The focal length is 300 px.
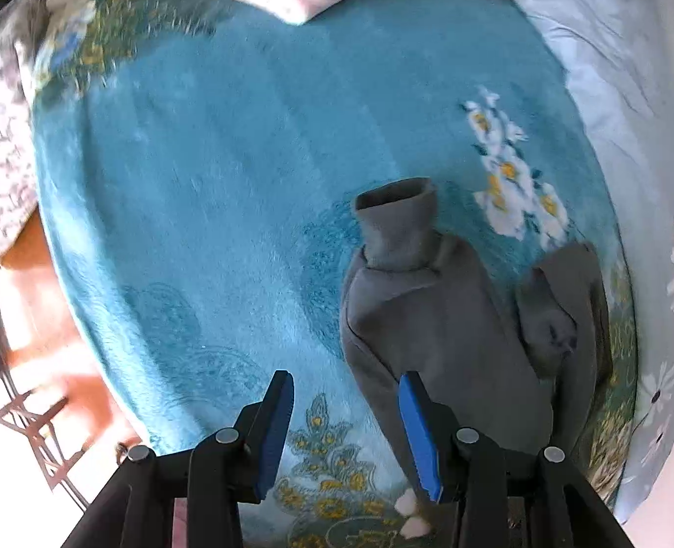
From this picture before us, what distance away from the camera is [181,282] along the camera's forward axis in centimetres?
23.6

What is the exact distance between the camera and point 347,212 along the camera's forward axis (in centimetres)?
25.8

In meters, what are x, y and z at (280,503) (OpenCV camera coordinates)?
(-0.065, 0.248, 0.257)

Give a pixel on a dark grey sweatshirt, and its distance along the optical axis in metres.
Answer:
[449, 337], 0.250 metres

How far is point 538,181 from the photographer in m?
0.293

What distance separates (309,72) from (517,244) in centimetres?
27.9

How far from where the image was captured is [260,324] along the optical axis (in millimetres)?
246

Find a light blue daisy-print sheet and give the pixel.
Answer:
(641,110)

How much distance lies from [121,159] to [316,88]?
7.92 inches

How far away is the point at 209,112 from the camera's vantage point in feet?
0.782

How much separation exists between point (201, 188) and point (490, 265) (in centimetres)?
28.3

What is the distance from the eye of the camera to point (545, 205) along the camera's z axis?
29.4cm

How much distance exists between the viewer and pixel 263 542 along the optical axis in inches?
9.93

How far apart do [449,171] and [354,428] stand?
0.878 ft

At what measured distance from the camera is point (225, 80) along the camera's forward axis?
240mm

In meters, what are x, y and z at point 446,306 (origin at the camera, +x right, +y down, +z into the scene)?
(0.096, 0.027, 0.251)

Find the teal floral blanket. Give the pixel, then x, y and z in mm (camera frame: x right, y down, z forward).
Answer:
(208, 199), at (-110, -65, 239)
